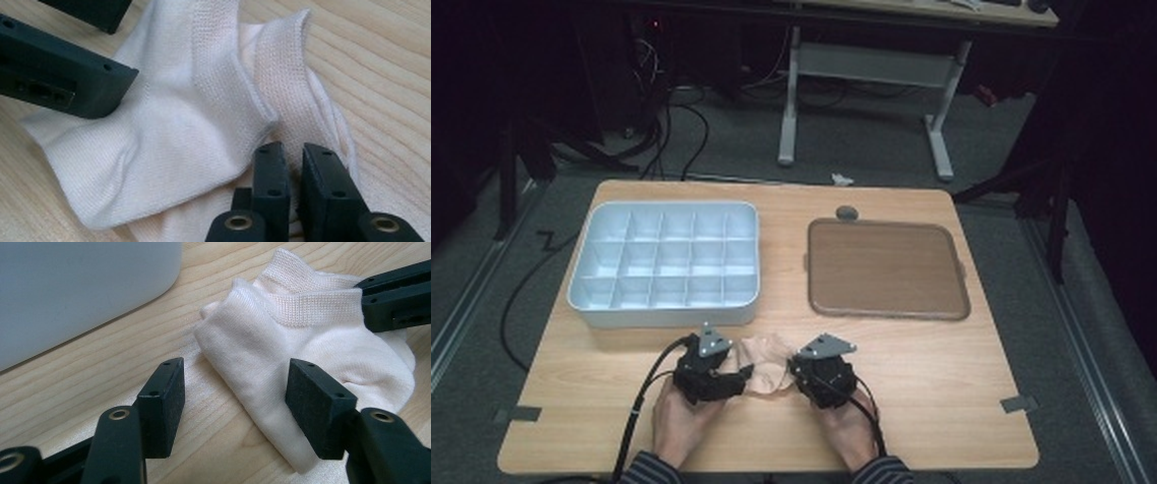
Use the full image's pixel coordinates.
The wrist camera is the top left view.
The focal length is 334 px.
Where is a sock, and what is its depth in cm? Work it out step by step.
Location: (173, 147)
Edges: (73, 207), (238, 38)
Size in the image = sqrt((238 - 73)^2 + (207 - 38)^2) = 236 px
True size: about 7.6 cm
Distance from the camera = focal length * true size / size in the image = 334 * 7.6 / 236 = 10.8 cm
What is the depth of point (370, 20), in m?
0.158
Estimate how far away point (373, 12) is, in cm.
16.1
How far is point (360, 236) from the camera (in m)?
0.065
